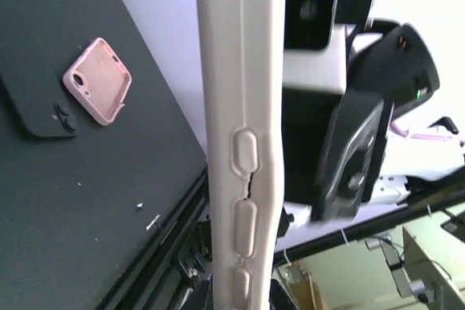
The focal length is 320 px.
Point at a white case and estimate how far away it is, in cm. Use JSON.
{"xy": [241, 22], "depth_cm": 5.0}
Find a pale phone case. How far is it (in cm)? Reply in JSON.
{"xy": [99, 79], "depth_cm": 42.7}
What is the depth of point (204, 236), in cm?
50.2
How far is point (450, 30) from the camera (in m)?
0.616
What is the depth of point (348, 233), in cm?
79.7
